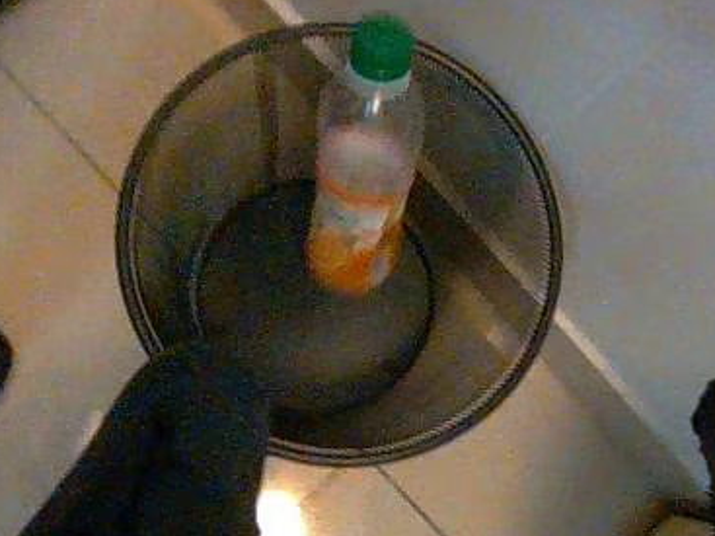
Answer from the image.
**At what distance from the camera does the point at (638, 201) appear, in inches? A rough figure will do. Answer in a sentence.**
The distance between the lens and the point at (638, 201) is 16 inches.

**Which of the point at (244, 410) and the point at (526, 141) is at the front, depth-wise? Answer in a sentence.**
The nearer to the camera, of the point at (244, 410) and the point at (526, 141), is the point at (244, 410).

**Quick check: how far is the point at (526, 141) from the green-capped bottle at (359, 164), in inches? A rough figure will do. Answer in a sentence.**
The Euclidean distance from the point at (526, 141) to the green-capped bottle at (359, 164) measures 4 inches.

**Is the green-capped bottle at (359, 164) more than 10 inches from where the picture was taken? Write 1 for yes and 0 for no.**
1

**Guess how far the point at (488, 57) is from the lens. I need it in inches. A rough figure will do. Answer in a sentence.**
The camera sees the point at (488, 57) at a depth of 17 inches.

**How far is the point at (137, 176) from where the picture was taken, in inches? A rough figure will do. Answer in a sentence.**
Looking through the camera, the point at (137, 176) is about 18 inches away.

